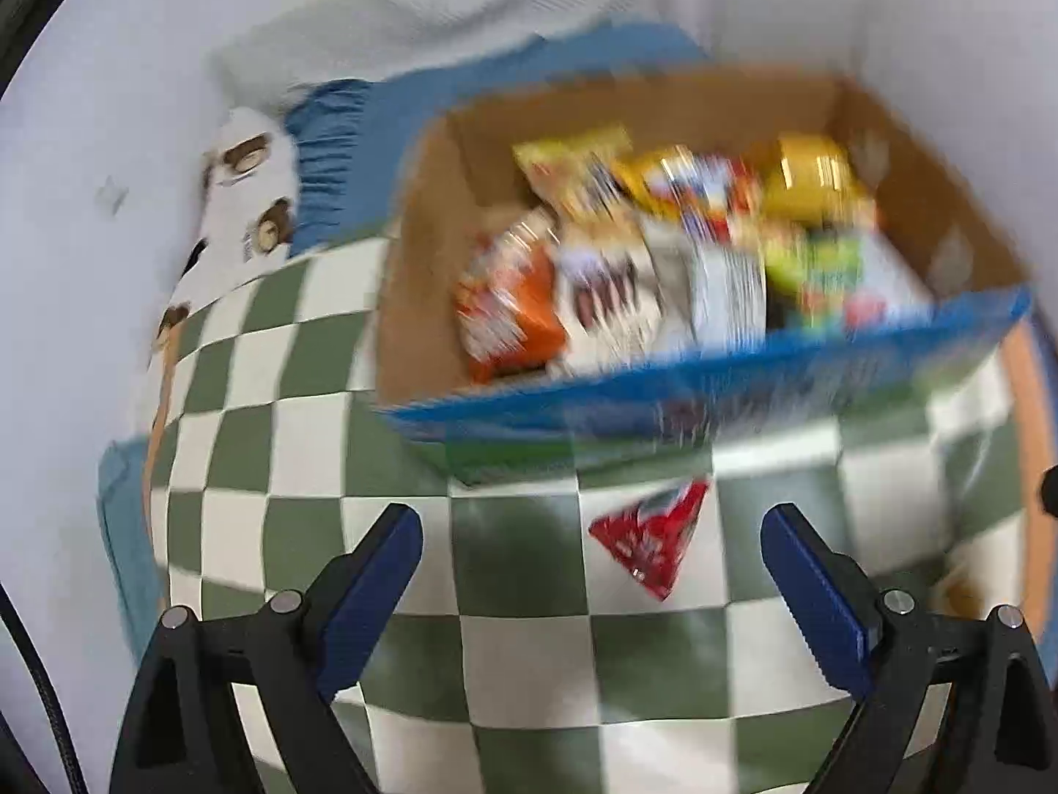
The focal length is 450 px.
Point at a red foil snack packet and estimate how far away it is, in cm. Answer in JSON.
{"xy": [649, 535], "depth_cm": 22.6}
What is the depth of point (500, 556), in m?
0.238
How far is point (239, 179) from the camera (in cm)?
81.7
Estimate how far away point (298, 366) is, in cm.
29.9
